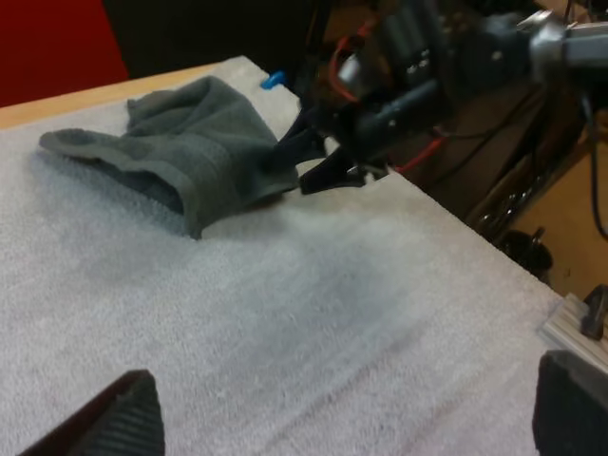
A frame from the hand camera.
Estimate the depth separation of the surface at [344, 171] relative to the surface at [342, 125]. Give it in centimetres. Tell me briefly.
Approximately 7.6 centimeters.
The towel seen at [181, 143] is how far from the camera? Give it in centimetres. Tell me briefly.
Close to 55.8 centimeters.
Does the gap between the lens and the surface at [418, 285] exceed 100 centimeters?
no
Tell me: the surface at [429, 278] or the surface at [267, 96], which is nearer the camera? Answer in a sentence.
The surface at [429, 278] is in front.
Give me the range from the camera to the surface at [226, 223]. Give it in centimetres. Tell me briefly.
Close to 59.5 centimeters.
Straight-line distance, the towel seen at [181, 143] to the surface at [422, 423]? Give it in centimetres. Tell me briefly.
About 33.6 centimeters.
